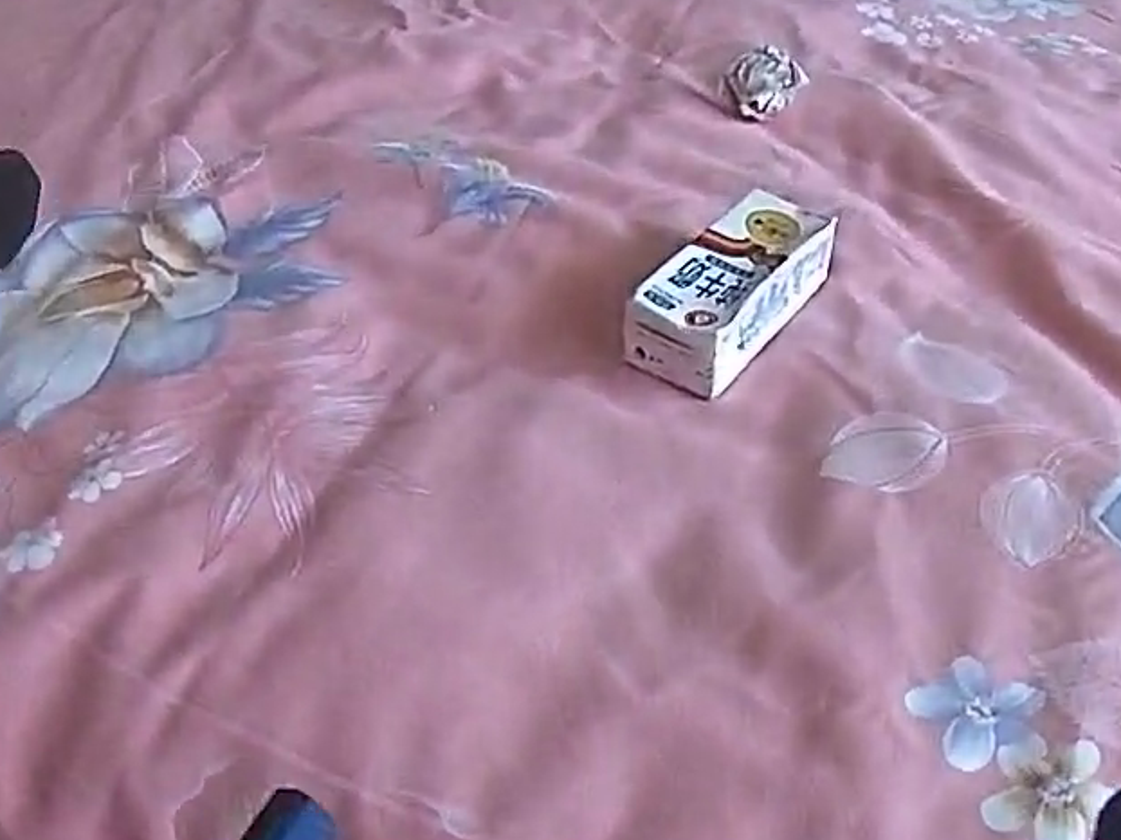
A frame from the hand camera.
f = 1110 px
Operator: Which way should the crumpled paper ball slide to reach the nearer side edge of the photo, left or right?
Robot: right
Operator: Moving the crumpled paper ball away from the photo's centre by pushing: which side is the pusher on, left or right?
Robot: left
